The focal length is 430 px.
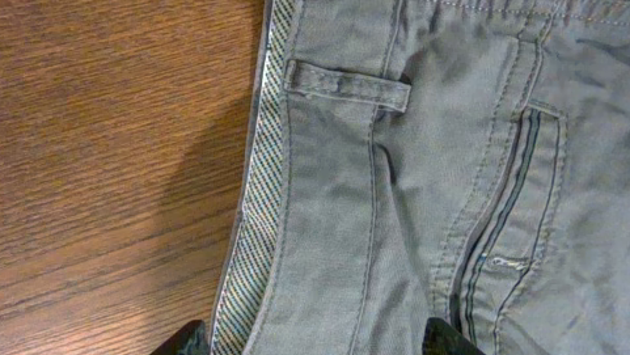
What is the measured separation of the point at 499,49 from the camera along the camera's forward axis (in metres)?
0.178

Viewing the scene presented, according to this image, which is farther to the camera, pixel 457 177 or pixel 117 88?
pixel 457 177

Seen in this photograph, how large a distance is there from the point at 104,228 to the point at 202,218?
0.036 metres

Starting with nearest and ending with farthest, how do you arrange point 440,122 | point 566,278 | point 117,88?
point 117,88 → point 440,122 → point 566,278

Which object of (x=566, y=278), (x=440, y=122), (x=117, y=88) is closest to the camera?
(x=117, y=88)

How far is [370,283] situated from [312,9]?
0.356ft

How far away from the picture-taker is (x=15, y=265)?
156 mm

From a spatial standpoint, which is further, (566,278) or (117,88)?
(566,278)

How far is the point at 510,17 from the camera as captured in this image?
0.581ft

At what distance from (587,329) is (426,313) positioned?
0.092 m

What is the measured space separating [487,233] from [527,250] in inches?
0.90

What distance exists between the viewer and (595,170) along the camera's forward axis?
7.74 inches

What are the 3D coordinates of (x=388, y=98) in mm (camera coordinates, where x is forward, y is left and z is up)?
(169, -29, 31)

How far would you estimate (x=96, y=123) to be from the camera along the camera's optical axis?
156 mm

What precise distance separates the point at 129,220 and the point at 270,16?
94 mm

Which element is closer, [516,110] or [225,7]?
[225,7]

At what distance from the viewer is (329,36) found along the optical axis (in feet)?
0.533

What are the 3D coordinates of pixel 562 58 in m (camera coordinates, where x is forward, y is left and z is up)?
(0.186, -0.109, 0.052)

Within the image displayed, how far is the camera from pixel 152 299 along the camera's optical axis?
168 mm

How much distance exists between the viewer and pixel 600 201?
0.653 feet

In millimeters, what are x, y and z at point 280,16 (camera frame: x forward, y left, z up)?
(162, 13, 60)

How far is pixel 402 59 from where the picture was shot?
0.170 m

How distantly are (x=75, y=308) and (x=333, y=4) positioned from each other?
15.2cm
